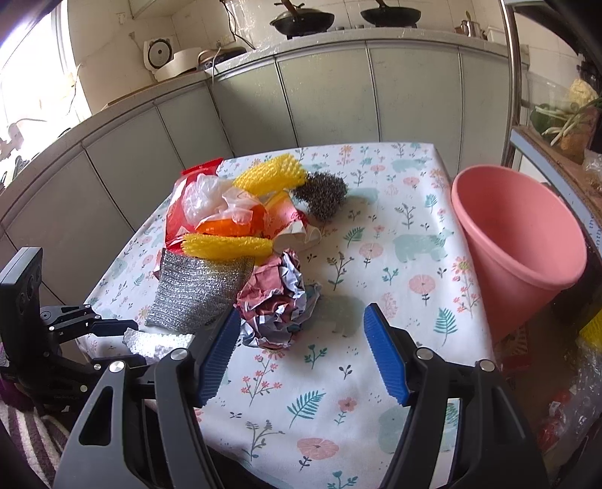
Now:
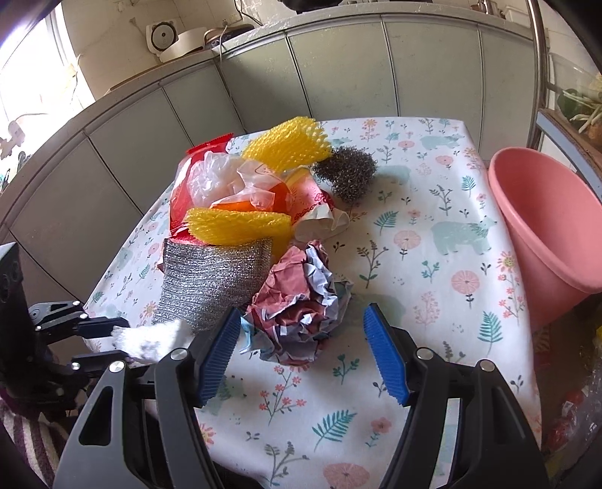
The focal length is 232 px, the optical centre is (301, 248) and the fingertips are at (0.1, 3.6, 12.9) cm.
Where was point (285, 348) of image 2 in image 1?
[263, 335]
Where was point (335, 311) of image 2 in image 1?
[303, 303]
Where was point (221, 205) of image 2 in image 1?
[208, 222]
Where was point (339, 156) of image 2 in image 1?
[313, 180]
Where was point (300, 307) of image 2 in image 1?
[275, 300]
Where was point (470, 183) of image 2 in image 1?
[433, 200]
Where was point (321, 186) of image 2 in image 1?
[297, 206]
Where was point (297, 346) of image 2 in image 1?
[273, 335]
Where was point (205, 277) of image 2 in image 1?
[196, 284]
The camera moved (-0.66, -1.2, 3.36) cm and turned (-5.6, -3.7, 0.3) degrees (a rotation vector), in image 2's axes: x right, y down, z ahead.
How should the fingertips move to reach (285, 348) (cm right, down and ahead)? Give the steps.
Same point in image 1: (263, 335)
Lens distortion: small
Corrected for the turn = (263, 335) rotated by (5.6, 3.7, -0.3) degrees = (280, 310)
Shift in y = 310 − 348 = -38 px
Pixels from centre = 310 − 248 = 62 px
Depth = (focal length × move down − pixels from centre × move ahead) ÷ shift = (232 × (-1.2) − 62 × 3.36) ÷ (-38) = (-278.4 − 208.32) ÷ (-38) = -486.72 ÷ (-38) = 12.8 cm
Right of the camera ≈ -1.0 cm
Down from the camera ≈ 5.9 cm
From the fingertips = (right, down, depth) − fingertips = (-1.0, 5.9, 12.8) − (0.1, 3.6, 12.9) = (-1.1, 2.3, -0.1) cm
If I closed now, would that point be between the fingertips? no
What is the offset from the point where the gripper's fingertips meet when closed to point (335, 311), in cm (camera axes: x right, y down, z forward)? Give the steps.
Same point in image 1: (303, 303)
Lens distortion: small
Corrected for the turn = (303, 303) rotated by (5.6, 3.7, -0.3) degrees = (318, 280)
Shift in y = 280 − 311 = -31 px
Pixels from centre = 280 − 248 = 32 px
Depth = (focal length × move down − pixels from centre × move ahead) ÷ shift = (232 × (-1.2) − 32 × 3.36) ÷ (-31) = (-278.4 − 107.52) ÷ (-31) = -385.92 ÷ (-31) = 12.4 cm
Right of the camera = (x − centre x) × depth ÷ focal length = (335 − 301) × 12.4 ÷ 232 = 1.8 cm
Down from the camera = (y − centre y) × depth ÷ focal length = (311 − 248) × 12.4 ÷ 232 = 3.4 cm
From the fingertips = (right, down, depth) − fingertips = (1.8, 3.4, 12.4) − (0.1, 3.6, 12.9) = (1.7, -0.2, -0.5) cm
If I closed now, would that point be between the fingertips? yes
